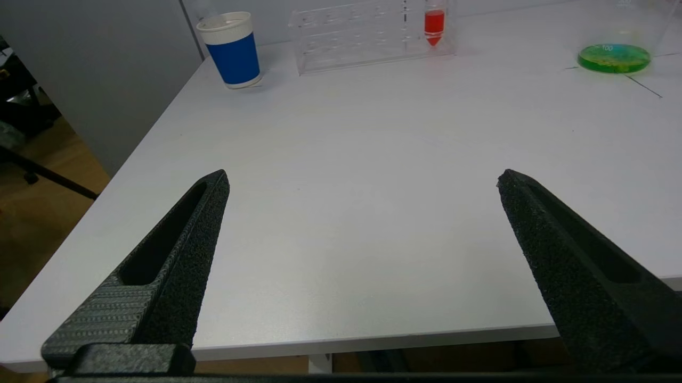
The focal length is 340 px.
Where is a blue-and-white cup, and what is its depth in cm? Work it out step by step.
Pixel: (226, 30)
Opposite edges: (211, 54), (255, 46)
Size in the image = √((255 − 211)² + (54 − 46)²) = 45 px
Physical size ≈ 6.5 cm
Depth = focal length × physical size / size in the image = 340 × 6.5 / 45 = 49.1 cm
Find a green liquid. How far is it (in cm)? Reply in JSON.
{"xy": [602, 57], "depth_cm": 40.9}
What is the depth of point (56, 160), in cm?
211.3
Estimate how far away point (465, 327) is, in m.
0.21
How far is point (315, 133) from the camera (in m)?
0.40
